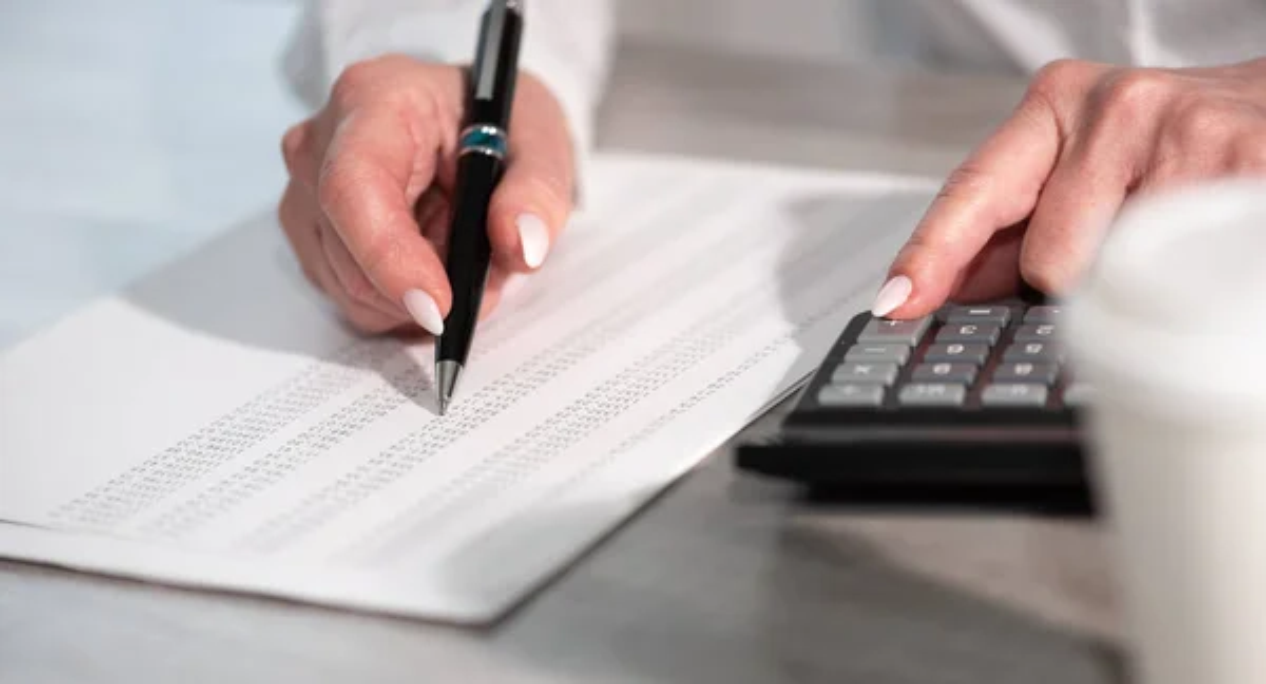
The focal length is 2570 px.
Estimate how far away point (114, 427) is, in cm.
85.9
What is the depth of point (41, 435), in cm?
85.7
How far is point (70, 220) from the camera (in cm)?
109.7
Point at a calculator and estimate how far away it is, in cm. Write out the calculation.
Pixel: (935, 408)
Edge pixels: (737, 450), (1087, 387)
Apparent size = sqrt((1087 - 737)^2 + (450 - 387)^2) = 356 px
True size ≈ 10.5 cm
Depth = focal length * true size / apparent size = 2570 * 10.5 / 356 = 75.8 cm
